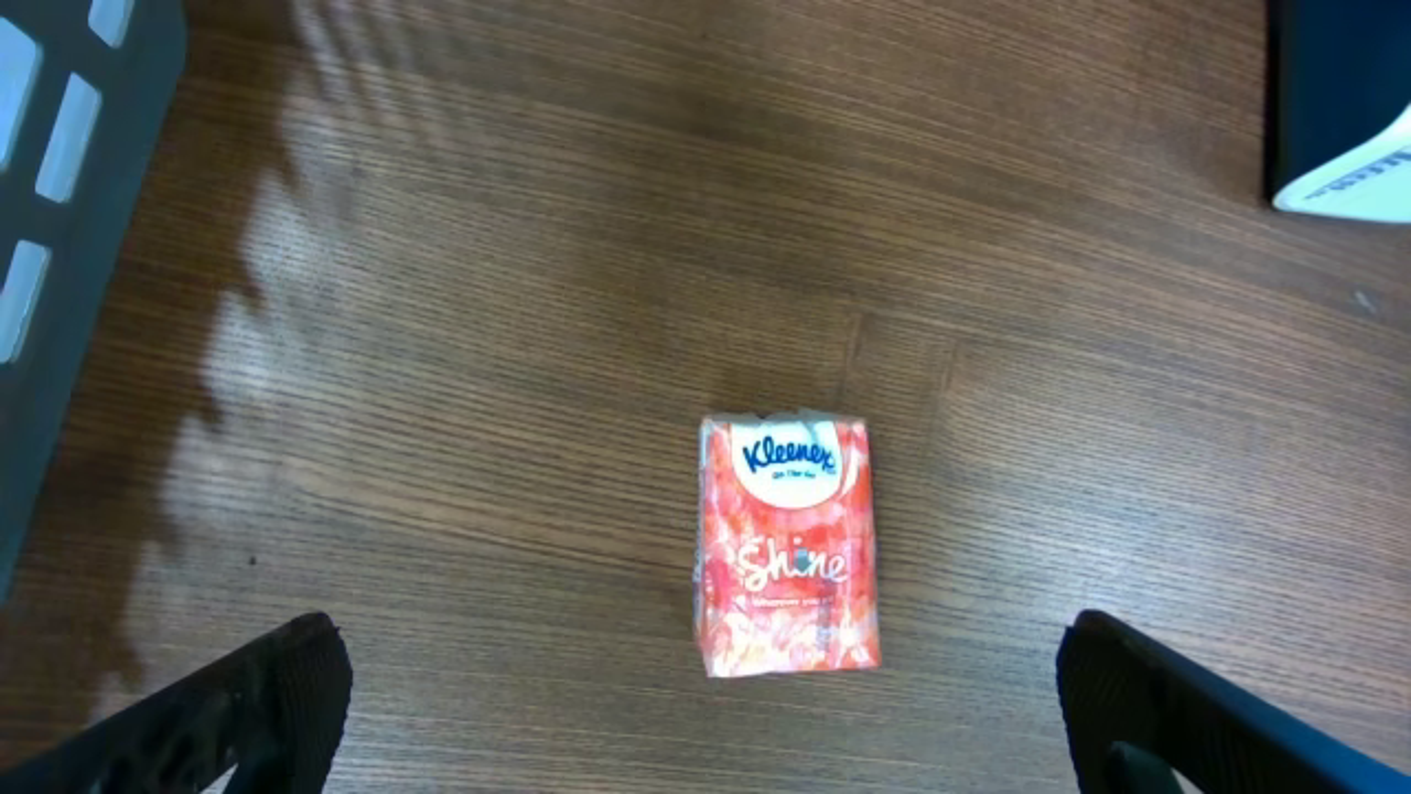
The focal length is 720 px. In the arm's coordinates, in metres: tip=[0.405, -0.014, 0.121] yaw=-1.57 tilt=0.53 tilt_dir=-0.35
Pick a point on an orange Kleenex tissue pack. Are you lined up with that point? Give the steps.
Orange Kleenex tissue pack: pixel (785, 552)
Spot straight below the gripper: (618, 519)
Offset right in the image: about 0.046 m
Offset up in the image: about -0.006 m
Image right, in the arm's axes = (cos(yaw), sin(yaw)) = (cos(-1.57), sin(-1.57)) = (0.001, -1.000)
Image up, in the arm's axes = (-sin(yaw), cos(yaw)) = (1.000, 0.001)
Move = offset right * image right + offset up * image up = 0.046 * (0.001, -1.000) + (-0.006) * (1.000, 0.001) = (-0.006, -0.046) m
New position = tip + move = (0.405, -0.014) + (-0.006, -0.046) = (0.399, -0.060) m
Length of the move = sqrt((-0.006)^2 + (-0.046)^2) = 0.046 m
Lined up (within 0.02 m)? 0.046 >= 0.02, so no
